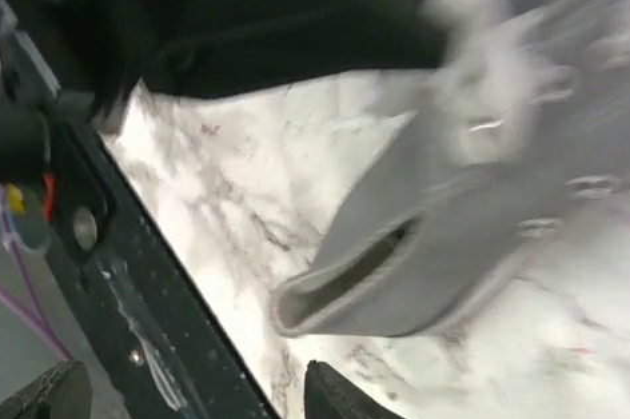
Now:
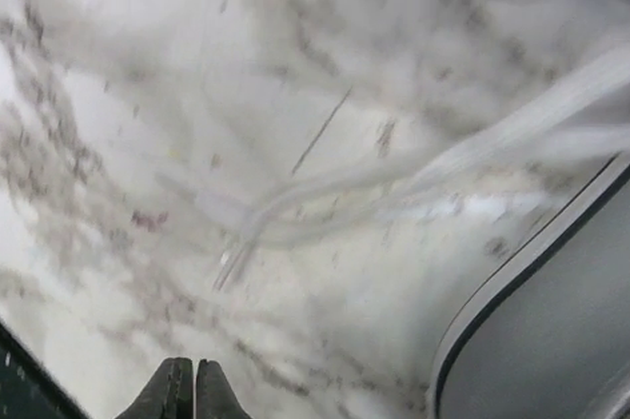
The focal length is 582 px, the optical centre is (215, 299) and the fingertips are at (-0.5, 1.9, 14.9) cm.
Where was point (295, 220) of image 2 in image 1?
[285, 129]
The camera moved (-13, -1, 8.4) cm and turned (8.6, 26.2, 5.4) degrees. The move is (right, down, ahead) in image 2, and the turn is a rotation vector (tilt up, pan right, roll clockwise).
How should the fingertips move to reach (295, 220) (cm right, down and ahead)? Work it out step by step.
Match in image 1: (285, 129)
Lens distortion: small
With the camera's turn undone = (285, 129) rotated by (-8.6, -26.2, -5.4) degrees = (0, 222)
Disparity in x = 0 − 295 = -295 px
Pixels from centre = 0 − 215 = -215 px
Depth = (focal length × move right − pixels from centre × move ahead) / disparity = (582 × (-13) − (-215) × 8.4) / (-295) = (-7566 − (-1806)) / (-295) = -5760 / (-295) = 19.5 cm
Right of the camera = (x − centre x) × depth / focal length = (295 − 215) × 19.5 / 582 = 2.7 cm
Down from the camera = (y − centre y) × depth / focal length = (220 − 299) × 19.5 / 582 = -2.6 cm
From the fingertips = (right, down, depth) − fingertips = (2.7, -2.6, 19.5) − (-0.5, 1.9, 14.9) = (3.2, -4.5, 4.6) cm
Between the fingers? no
